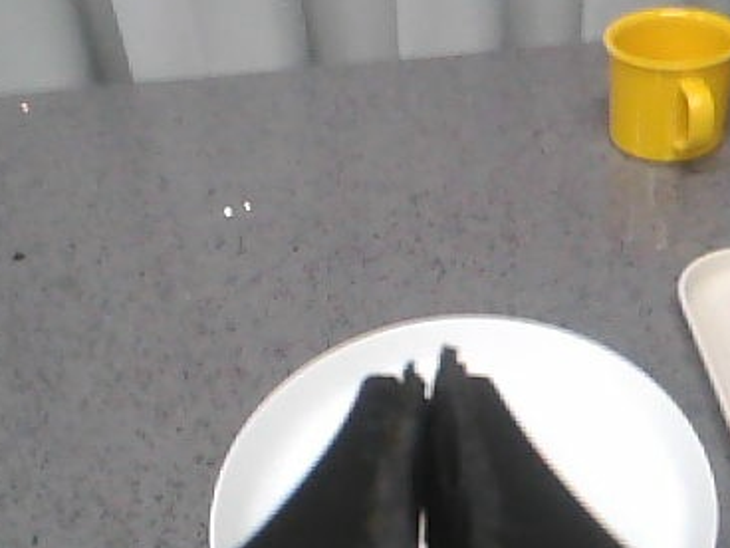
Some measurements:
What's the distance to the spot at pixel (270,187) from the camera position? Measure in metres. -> 0.584
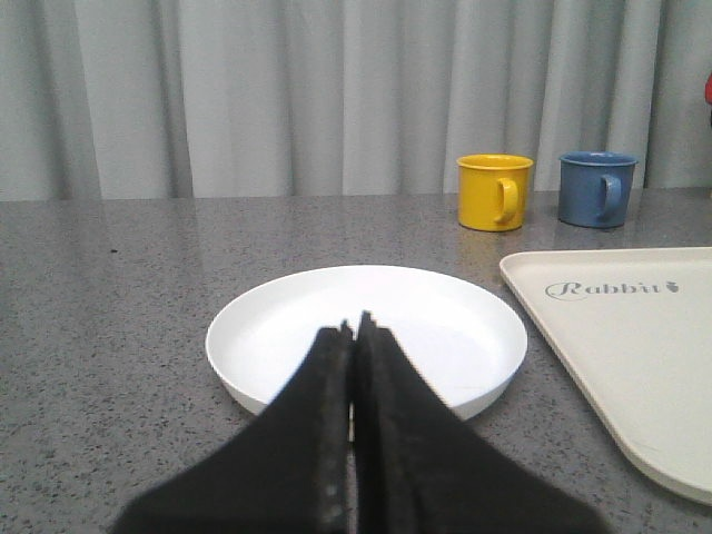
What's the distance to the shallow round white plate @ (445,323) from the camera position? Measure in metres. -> 0.365
